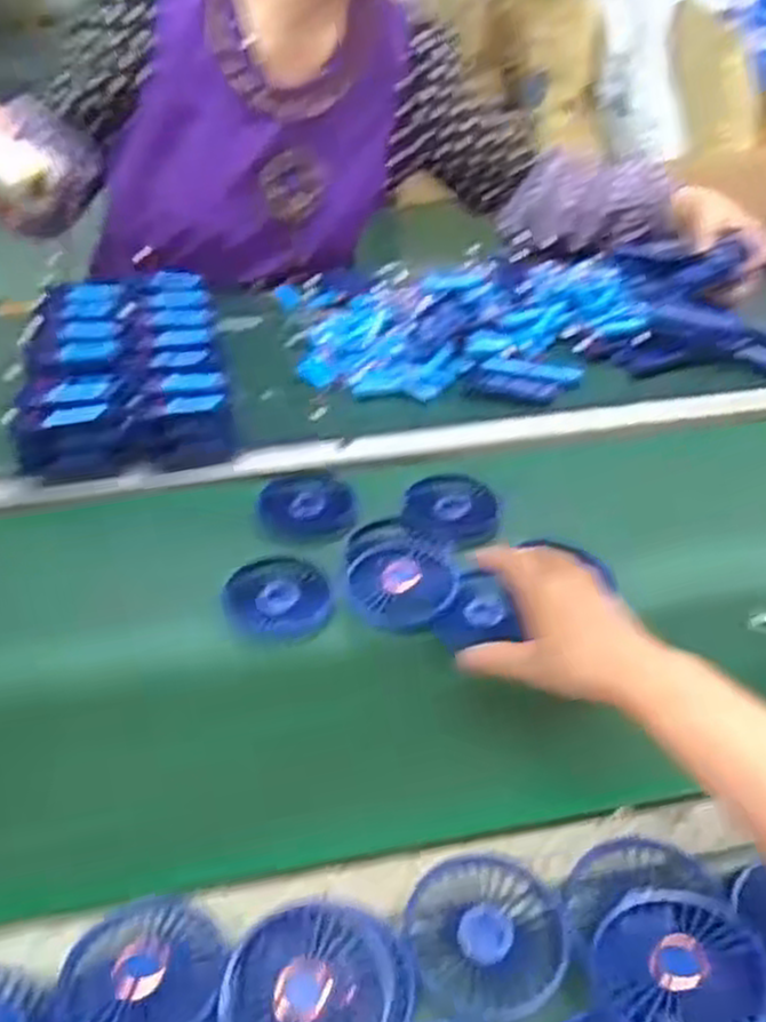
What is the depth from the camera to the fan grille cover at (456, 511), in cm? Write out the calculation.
Opposite edges: (400, 511), (500, 511)
True span across the line of sight ~ 8.7 cm
Span in the image = 500 - 400 = 100 px
Focal length ~ 880 px
Depth = focal length * true span / span in the image = 880 * 8.7 / 100 = 76.6 cm
